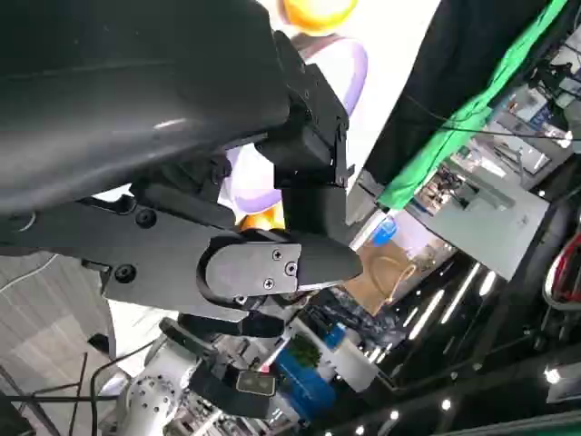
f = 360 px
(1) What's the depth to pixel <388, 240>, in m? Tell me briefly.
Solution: The camera is separated from pixel <388, 240> by 1.55 m.
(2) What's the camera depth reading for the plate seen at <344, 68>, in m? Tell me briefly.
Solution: The plate seen at <344, 68> is at a depth of 0.36 m.
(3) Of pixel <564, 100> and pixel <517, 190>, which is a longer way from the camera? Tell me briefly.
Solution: For pixel <564, 100> versus pixel <517, 190>, the deeper object is pixel <517, 190>.
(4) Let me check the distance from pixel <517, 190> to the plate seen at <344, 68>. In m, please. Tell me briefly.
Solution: A string stretched from pixel <517, 190> to the plate seen at <344, 68> would measure 1.47 m.
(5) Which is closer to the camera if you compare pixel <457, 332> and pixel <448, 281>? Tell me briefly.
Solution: The nearer to the camera, of pixel <457, 332> and pixel <448, 281>, is pixel <457, 332>.
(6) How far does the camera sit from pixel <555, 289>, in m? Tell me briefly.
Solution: Relative to the camera, pixel <555, 289> sits at a depth of 3.59 m.
